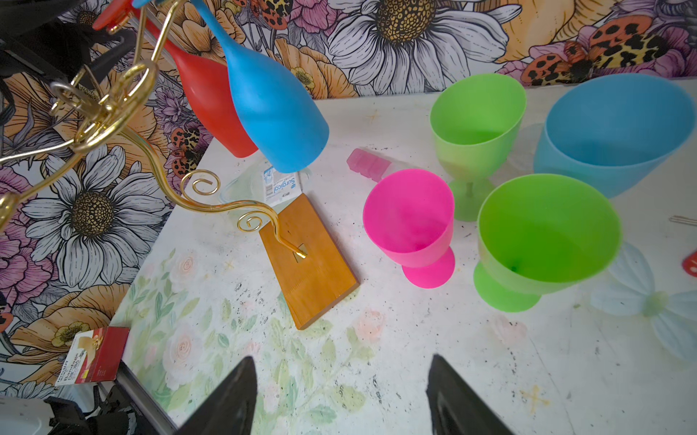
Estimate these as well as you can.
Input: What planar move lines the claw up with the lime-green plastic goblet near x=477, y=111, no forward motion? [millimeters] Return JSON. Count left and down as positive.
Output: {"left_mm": -151, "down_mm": -75}
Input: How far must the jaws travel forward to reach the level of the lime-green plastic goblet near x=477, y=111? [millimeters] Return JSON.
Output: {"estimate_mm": 239}
